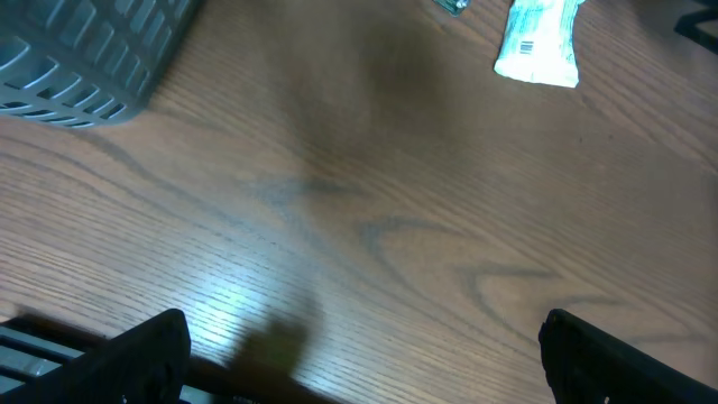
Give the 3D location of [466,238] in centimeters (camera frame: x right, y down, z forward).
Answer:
(10.5, 3.5, 36.4)

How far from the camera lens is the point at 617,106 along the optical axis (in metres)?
0.41

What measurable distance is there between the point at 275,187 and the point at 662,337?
45.6 cm

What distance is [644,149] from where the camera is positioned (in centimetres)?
41.3

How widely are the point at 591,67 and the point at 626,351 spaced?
0.43m

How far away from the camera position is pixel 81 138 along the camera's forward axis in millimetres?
297

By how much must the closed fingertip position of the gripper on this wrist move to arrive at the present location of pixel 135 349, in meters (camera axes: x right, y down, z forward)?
(-0.045, -0.004, -0.021)

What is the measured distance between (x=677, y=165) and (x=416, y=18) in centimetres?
35.0

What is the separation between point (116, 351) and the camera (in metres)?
0.07

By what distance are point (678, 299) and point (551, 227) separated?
0.608ft

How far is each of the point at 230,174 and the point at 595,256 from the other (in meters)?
0.39

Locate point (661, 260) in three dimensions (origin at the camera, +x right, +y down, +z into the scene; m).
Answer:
(0.344, 0.066, 0.412)

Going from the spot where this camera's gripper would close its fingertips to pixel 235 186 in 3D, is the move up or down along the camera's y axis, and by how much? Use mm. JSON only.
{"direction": "up", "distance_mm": 48}

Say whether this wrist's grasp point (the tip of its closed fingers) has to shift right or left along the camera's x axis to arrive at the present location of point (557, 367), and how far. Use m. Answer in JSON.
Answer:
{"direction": "right", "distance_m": 0.049}

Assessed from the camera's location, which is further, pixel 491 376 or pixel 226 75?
pixel 491 376

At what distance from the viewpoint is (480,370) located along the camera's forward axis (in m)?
0.36

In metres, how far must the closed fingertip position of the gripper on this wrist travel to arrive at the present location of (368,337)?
0.26

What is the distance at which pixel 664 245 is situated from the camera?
1.358ft

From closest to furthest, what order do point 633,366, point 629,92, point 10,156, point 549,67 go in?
point 633,366
point 10,156
point 549,67
point 629,92

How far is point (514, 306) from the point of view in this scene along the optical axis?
1.220 ft

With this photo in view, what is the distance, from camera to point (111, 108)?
0.25 meters

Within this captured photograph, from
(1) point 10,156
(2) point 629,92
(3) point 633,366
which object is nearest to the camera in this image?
(3) point 633,366

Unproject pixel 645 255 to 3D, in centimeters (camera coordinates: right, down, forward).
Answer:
(32.2, 5.9, 40.8)

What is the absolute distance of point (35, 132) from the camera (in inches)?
11.39

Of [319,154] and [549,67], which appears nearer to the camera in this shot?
[319,154]

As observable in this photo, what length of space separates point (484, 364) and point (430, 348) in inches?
2.39
